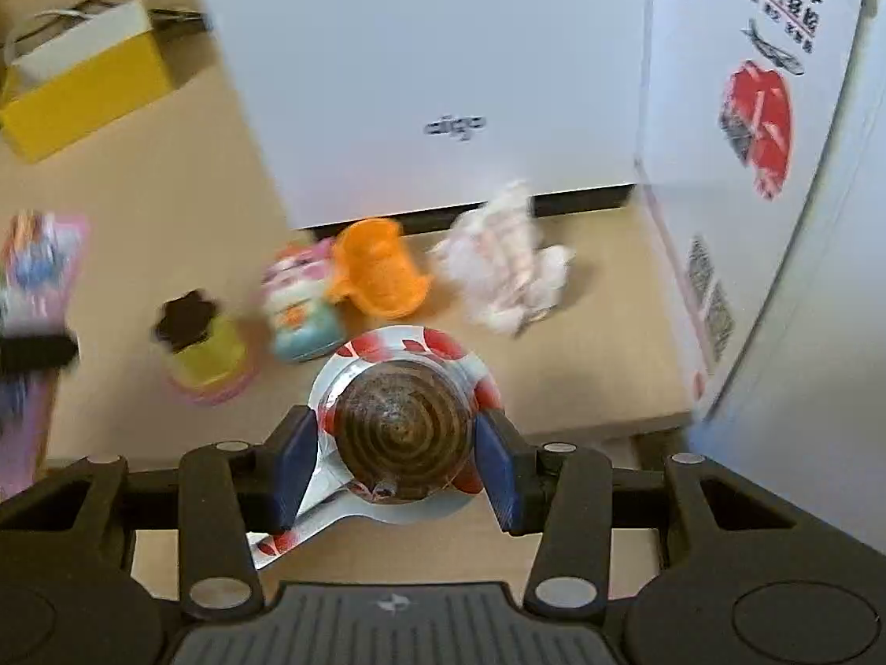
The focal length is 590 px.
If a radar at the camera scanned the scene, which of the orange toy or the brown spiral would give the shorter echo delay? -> The brown spiral.
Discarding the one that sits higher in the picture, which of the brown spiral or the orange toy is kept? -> The brown spiral.
